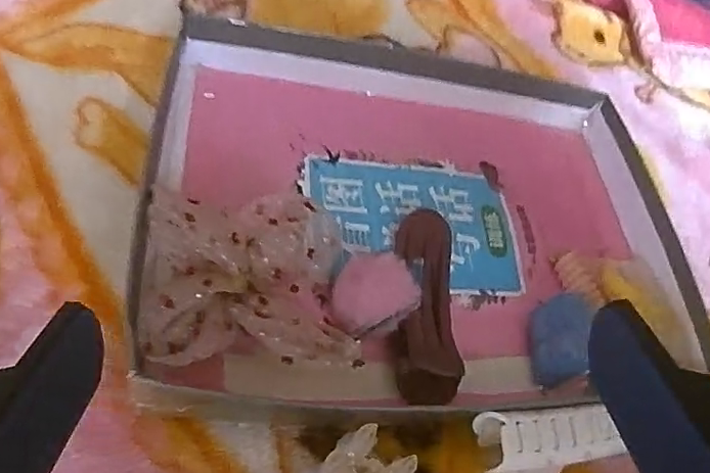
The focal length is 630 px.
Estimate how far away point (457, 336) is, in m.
0.306
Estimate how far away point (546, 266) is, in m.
0.353
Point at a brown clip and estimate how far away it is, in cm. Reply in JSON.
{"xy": [428, 310], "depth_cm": 30.5}
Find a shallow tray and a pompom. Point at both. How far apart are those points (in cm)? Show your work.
Shallow tray: at (160, 197), depth: about 26.6 cm
Pompom: at (374, 294), depth: about 27.6 cm
Offset across the image: about 10.4 cm
Depth offset = 27.6 - 26.6 = 1.0 cm
Distance = sqrt(offset across the image^2 + depth offset^2) = sqrt(10.4^2 + 1.0^2) = 10.4 cm
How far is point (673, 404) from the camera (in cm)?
7.5
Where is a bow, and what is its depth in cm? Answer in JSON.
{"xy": [231, 279], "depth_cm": 26.3}
